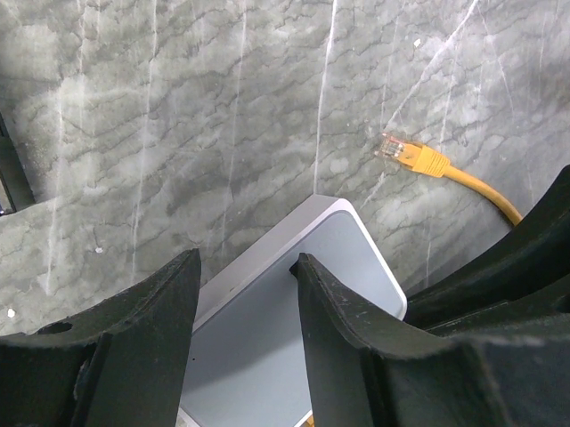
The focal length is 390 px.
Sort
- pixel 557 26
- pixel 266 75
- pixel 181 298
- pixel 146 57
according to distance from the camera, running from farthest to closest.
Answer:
pixel 557 26 → pixel 266 75 → pixel 146 57 → pixel 181 298

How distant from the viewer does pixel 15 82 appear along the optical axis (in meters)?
0.122

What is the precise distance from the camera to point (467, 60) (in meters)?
0.207

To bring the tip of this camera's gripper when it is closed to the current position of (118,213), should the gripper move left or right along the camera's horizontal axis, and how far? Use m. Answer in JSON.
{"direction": "left", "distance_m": 0.048}

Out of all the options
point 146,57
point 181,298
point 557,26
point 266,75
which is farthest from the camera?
point 557,26

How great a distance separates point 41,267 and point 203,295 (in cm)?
5.9

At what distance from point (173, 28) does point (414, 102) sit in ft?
0.394

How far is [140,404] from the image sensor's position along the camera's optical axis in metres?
0.079

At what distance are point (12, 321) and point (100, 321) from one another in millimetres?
81

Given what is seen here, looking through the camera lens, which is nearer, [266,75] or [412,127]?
[266,75]

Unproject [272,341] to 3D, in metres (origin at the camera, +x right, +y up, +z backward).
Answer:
(-0.005, -0.050, -0.150)

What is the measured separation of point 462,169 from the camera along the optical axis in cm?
21.6

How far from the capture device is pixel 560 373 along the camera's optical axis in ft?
0.108

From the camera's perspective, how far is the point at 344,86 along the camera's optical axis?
17.7 centimetres

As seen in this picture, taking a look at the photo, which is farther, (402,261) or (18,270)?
(402,261)

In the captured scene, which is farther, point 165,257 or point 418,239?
point 418,239

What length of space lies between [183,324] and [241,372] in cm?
4.0

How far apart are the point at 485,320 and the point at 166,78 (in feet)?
0.513

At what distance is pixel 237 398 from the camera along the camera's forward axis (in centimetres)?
14.7

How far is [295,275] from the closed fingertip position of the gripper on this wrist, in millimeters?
19

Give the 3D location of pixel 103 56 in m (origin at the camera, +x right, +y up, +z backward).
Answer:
(-0.064, 0.056, -0.132)

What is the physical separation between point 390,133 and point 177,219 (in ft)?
0.362

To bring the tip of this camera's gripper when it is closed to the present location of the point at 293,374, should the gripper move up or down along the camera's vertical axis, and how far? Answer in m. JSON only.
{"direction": "down", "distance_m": 0.048}

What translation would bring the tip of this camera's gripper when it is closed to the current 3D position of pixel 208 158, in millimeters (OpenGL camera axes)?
(-16, 40, -5)

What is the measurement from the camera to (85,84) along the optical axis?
0.131 metres

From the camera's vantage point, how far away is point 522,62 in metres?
0.225

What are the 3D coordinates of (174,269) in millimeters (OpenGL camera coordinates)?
(-34, -17, -116)
